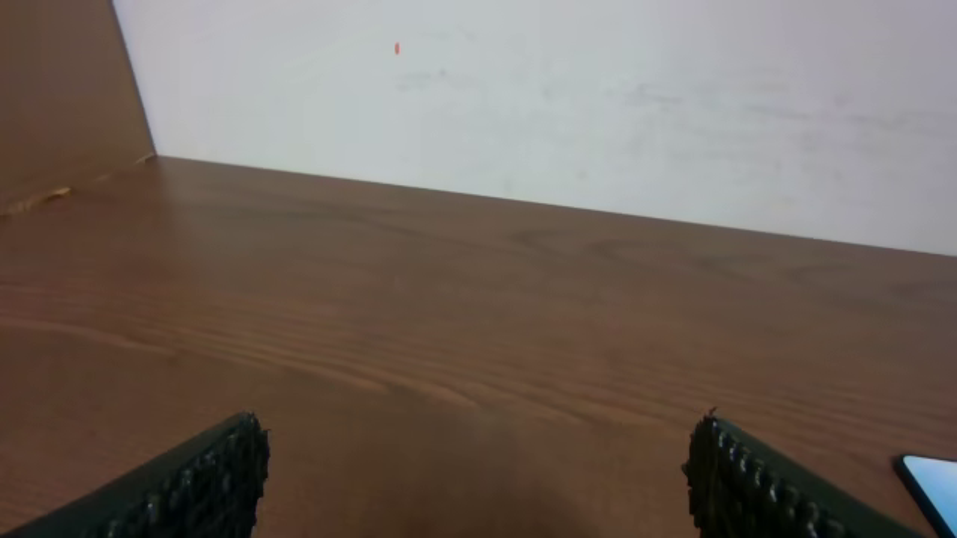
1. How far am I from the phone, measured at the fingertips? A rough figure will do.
roughly 343 mm
